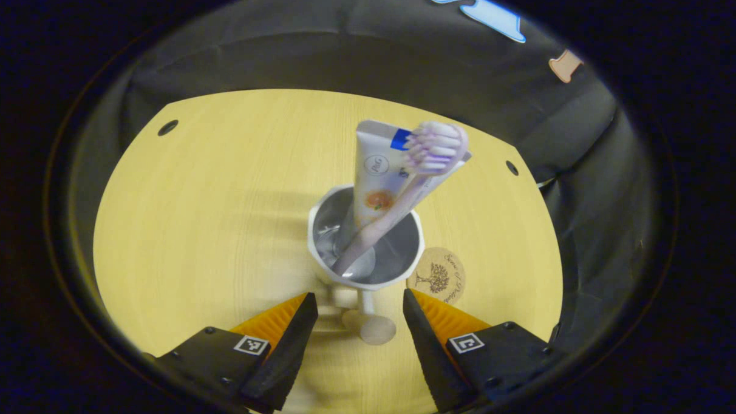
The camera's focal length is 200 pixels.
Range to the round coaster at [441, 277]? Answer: Its depth is about 24.4 cm.
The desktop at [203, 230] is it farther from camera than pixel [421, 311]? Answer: yes
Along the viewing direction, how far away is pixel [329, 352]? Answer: Its depth is about 16.1 cm.
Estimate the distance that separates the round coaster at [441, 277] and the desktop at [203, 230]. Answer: 33.6 cm
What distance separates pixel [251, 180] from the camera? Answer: That's 24.1 cm.
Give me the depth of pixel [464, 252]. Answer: About 27.7 cm from the camera.
